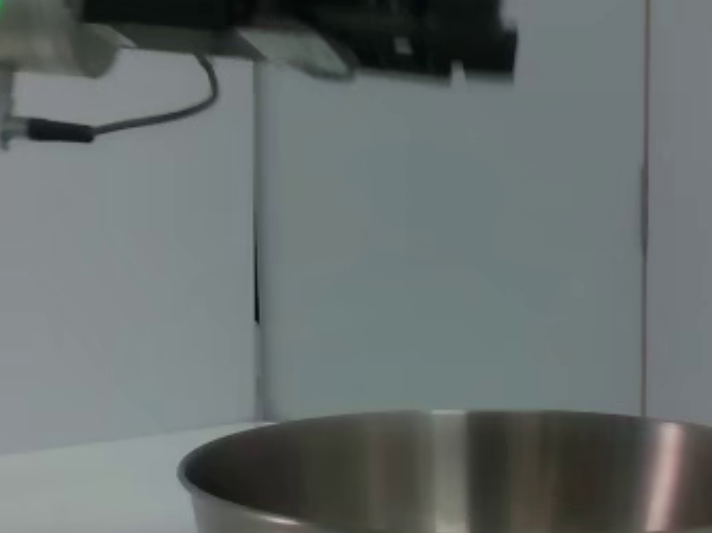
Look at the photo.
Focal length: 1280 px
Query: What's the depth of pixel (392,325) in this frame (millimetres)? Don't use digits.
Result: Nine hundred sixteen millimetres.
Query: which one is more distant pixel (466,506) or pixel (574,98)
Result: Pixel (574,98).
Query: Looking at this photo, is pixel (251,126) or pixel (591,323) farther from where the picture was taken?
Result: Pixel (251,126).
